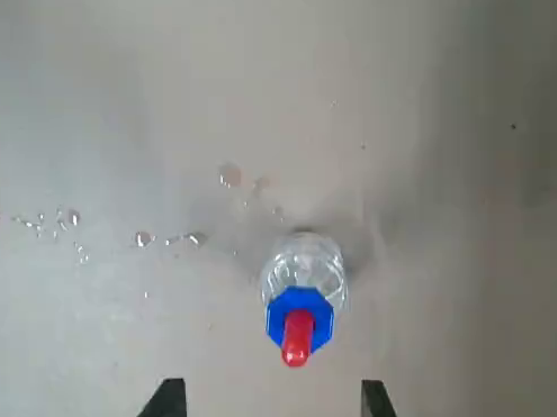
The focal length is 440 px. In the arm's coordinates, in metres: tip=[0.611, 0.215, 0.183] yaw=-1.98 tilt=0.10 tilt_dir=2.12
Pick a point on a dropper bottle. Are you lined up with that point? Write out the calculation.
Dropper bottle: pixel (302, 284)
Spot straight below the gripper: (288, 333)
Gap right in the image ≈ 0.004 m
Gap up in the image ≈ 0.013 m
Image right, in the arm's axes = (cos(yaw), sin(yaw)) = (cos(-1.98), sin(-1.98)) = (-0.398, -0.917)
Image up, in the arm's axes = (-sin(yaw), cos(yaw)) = (0.917, -0.398)
Move = gap right × image right + gap up × image up = 0.004 × (-0.398, -0.917) + 0.013 × (0.917, -0.398) = (0.010, -0.009) m
Target = tip + move = (0.611, 0.215) + (0.010, -0.009) = (0.621, 0.206) m
Distance to move = √(0.010² + (-0.009)²) = 0.013 m
Lined up (within 0.02 m)? 0.013 < 0.02, so yes
